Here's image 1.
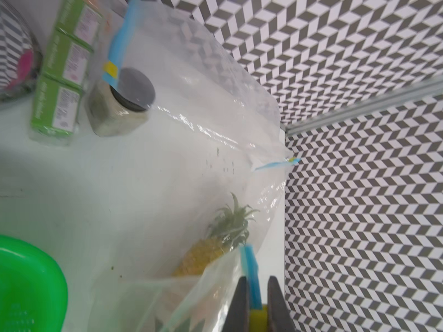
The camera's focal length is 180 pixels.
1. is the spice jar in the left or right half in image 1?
left
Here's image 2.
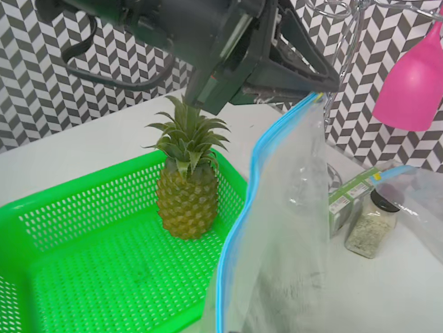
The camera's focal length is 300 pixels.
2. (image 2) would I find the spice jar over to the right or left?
right
